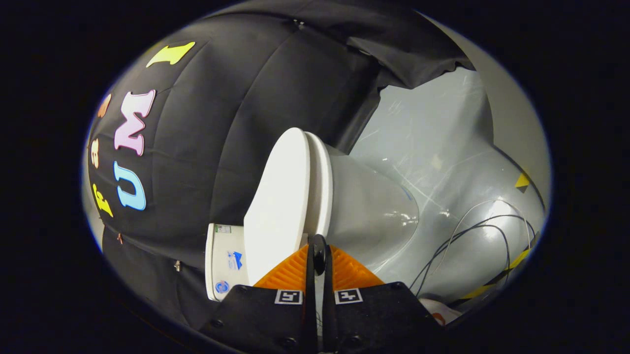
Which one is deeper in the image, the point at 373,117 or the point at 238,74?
The point at 373,117.

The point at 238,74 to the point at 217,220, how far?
86.6 centimetres.

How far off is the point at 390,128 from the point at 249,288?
78.2 centimetres.

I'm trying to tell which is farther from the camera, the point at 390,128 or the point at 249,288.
The point at 390,128.

